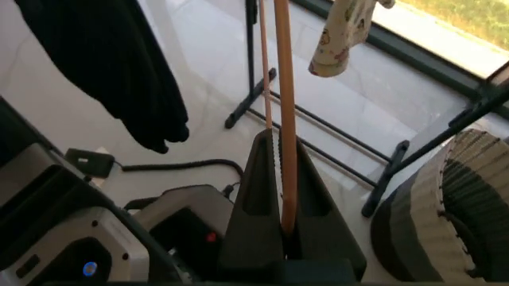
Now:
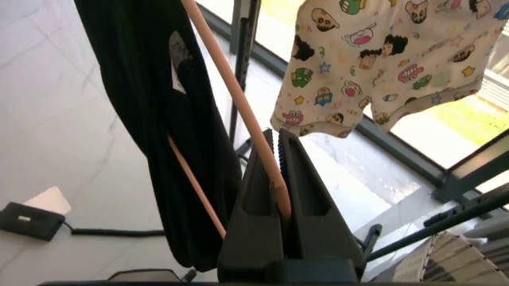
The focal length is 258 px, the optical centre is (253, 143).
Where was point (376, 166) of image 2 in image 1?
[404, 84]
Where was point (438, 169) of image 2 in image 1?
[474, 80]
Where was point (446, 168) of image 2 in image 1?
[485, 77]
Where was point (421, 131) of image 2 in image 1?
[455, 40]
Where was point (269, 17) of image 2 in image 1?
out of view
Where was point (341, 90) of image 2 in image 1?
out of view
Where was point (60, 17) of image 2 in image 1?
out of view
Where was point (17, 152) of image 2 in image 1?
[65, 107]
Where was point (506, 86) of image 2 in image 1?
out of view
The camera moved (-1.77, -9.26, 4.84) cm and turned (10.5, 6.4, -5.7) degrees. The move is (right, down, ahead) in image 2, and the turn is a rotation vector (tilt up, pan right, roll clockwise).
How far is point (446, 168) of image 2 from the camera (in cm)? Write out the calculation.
Match in image 1: (485, 77)
Lens distortion: small
Without the rotation = (485, 77) rotated by (-10.5, -6.4, 5.7) degrees = (436, 148)
Parallax in y = 148 - 168 = -20 px
Pixels from centre = 148 - 143 = 5 px
Depth = (focal length * move down - pixels from centre * move ahead) / parallax = (258 * (-9.26) - 5 * 4.84) / (-20) = (-2389.08 - 24.2) / (-20) = -2413.28 / (-20) = 120.7 cm
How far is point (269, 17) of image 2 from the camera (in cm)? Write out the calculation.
Match in image 1: out of view, so can't triangulate
Depth by eye ~ 137.5 cm
